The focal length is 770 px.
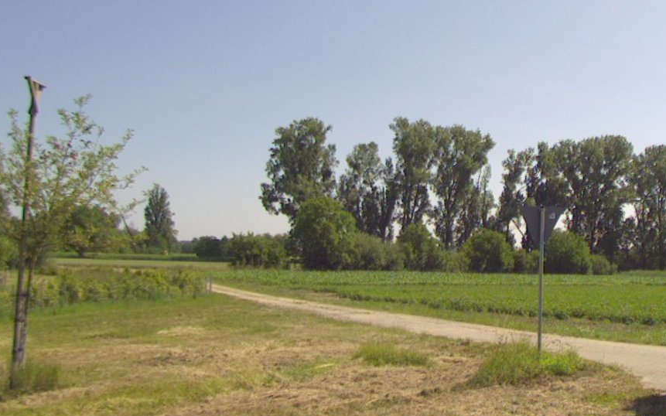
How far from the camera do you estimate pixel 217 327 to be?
23.6m

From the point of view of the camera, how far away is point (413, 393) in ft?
33.8

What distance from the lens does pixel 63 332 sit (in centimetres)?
2220

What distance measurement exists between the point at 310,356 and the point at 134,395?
461cm

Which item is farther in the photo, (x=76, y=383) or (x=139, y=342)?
(x=139, y=342)

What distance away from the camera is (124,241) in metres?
11.7

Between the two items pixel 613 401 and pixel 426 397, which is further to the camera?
pixel 426 397

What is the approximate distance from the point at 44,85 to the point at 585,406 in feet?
28.5

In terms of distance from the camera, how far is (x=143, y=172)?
12.2 m

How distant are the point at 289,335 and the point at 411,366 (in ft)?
26.0

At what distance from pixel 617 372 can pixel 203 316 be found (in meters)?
18.2

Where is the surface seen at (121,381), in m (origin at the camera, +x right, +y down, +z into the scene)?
(-3.37, 2.69, 12.49)

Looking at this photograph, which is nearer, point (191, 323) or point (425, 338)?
point (425, 338)

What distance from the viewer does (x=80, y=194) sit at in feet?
34.9

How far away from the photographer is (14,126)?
35.9 feet

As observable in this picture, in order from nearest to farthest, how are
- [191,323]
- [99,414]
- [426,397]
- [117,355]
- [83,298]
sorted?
1. [99,414]
2. [426,397]
3. [117,355]
4. [191,323]
5. [83,298]

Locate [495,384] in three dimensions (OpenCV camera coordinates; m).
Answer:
(2.42, 2.54, 11.11)

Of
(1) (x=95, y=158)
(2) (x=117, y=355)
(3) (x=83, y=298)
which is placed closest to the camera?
(1) (x=95, y=158)

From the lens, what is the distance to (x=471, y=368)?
12540mm

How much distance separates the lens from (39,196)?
11.3 meters

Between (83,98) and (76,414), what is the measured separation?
4.18 metres

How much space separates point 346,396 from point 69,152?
5074mm

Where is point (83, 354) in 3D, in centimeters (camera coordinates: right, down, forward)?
(-535, 308, 1698)
